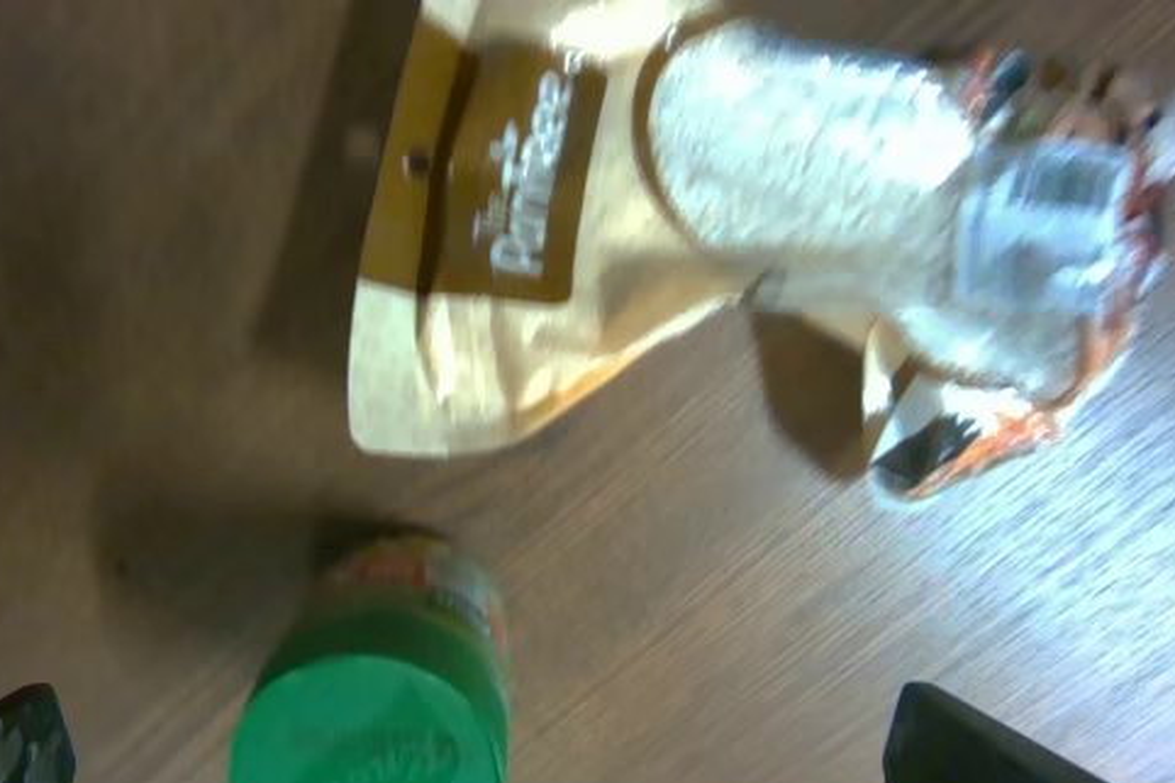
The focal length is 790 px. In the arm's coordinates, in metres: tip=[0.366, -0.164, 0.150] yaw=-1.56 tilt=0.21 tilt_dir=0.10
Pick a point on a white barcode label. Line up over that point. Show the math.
White barcode label: pixel (1039, 218)
Where the gripper would land: (495, 437)
Offset right in the image: about 0.146 m
Offset up in the image: about 0.067 m
Image right, in the arm's axes = (cos(yaw), sin(yaw)) = (cos(-1.56), sin(-1.56)) = (0.011, -1.000)
Image up, in the arm's axes = (-sin(yaw), cos(yaw)) = (1.000, 0.011)
Move = offset right * image right + offset up * image up = 0.146 * (0.011, -1.000) + 0.067 * (1.000, 0.011) = (0.069, -0.145) m
Target = tip + move = (0.366, -0.164) + (0.069, -0.145) = (0.435, -0.309) m
Length of the move = sqrt(0.069^2 + (-0.145)^2) = 0.161 m
Lined up already (within 0.02 m)? 0.161 >= 0.02, so no
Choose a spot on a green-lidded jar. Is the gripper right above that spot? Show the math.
Green-lidded jar: pixel (374, 735)
Where the gripper would land: (495, 437)
Offset right in the image: about -0.027 m
Offset up in the image: about -0.053 m
Image right, in the arm's axes = (cos(yaw), sin(yaw)) = (cos(-1.56), sin(-1.56)) = (0.011, -1.000)
Image up, in the arm's axes = (-sin(yaw), cos(yaw)) = (1.000, 0.011)
Move = offset right * image right + offset up * image up = -0.027 * (0.011, -1.000) + (-0.053) * (1.000, 0.011) = (-0.053, 0.026) m
Target = tip + move = (0.366, -0.164) + (-0.053, 0.026) = (0.313, -0.138) m
Length of the move = sqrt((-0.053)^2 + 0.026^2) = 0.059 m
Lined up (within 0.02 m)? 0.059 >= 0.02, so no
